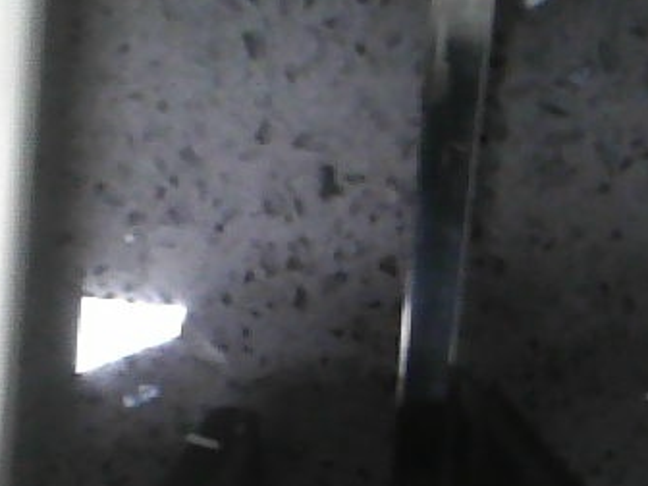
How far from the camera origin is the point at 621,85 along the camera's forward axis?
0.397 ft

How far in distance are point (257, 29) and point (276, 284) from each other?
0.108ft

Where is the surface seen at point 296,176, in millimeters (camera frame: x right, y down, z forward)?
(-4, -9, 123)

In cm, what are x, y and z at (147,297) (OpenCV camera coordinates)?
(-2.3, 0.7, 12.5)

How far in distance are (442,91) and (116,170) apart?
4.3 cm

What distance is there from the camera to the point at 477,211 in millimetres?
123

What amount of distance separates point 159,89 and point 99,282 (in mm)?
26

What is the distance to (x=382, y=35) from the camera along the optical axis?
121 mm

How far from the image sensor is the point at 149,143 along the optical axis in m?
0.123

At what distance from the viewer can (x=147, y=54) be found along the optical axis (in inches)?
4.79

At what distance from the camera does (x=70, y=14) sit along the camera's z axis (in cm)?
12.1

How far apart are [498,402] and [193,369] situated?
4.1cm

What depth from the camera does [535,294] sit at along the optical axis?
12.4 centimetres

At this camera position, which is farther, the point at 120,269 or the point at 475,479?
the point at 120,269

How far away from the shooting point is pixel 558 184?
4.82 inches

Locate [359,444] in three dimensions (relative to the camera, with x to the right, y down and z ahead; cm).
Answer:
(0.5, 2.7, 12.7)

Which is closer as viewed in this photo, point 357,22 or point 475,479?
point 475,479

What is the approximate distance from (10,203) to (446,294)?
2.25 inches

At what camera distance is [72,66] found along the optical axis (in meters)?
0.122

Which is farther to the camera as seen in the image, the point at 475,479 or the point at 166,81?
the point at 166,81
